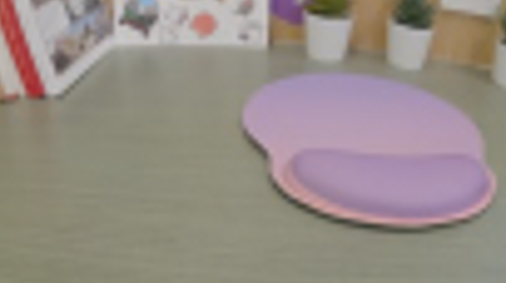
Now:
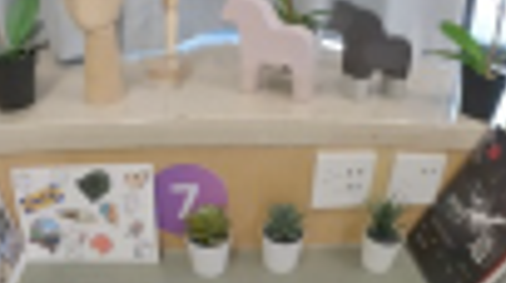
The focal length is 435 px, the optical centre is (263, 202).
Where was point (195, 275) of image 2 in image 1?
[310, 60]
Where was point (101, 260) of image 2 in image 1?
[200, 43]
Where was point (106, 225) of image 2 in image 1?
[212, 2]
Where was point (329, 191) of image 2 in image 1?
out of view
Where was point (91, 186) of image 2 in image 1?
out of view
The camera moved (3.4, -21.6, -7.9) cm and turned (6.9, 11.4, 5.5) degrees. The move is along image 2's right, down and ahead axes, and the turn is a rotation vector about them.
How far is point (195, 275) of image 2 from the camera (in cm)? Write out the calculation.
Match in image 1: (310, 60)
Lens distortion: too large to triangulate
Depth by eye ≈ 61.1 cm
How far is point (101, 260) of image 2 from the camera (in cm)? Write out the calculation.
Match in image 1: (200, 43)
Lens distortion: too large to triangulate
Depth by eye ≈ 61.7 cm
